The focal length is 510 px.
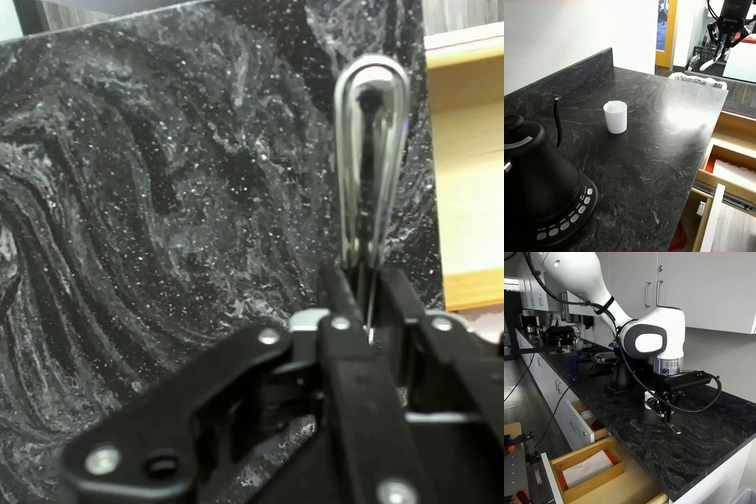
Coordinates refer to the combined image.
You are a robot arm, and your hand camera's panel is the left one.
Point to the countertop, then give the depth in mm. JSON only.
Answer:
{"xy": [100, 210], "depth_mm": 349}

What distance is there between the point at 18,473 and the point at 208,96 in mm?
342

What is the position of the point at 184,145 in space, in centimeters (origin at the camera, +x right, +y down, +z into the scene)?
(-4.3, -6.8, 32.9)

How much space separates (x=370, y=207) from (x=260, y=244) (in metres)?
0.193

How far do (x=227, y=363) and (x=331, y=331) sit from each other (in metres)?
0.028

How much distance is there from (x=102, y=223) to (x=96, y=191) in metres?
0.022

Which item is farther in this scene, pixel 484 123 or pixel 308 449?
pixel 484 123

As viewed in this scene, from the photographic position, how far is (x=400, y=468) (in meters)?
0.073

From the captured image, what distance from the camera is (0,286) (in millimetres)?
375

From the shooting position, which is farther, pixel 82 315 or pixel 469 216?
pixel 469 216

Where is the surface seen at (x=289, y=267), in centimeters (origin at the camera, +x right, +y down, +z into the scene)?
(2.6, 1.0, 35.0)

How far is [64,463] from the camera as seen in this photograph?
0.083 metres

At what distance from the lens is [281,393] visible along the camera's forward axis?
4.73 inches

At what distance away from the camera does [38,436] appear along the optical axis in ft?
1.365

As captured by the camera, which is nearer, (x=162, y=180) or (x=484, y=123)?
(x=162, y=180)

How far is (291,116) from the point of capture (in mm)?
317

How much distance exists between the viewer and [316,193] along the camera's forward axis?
33.1 centimetres

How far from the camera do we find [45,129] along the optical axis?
0.334m
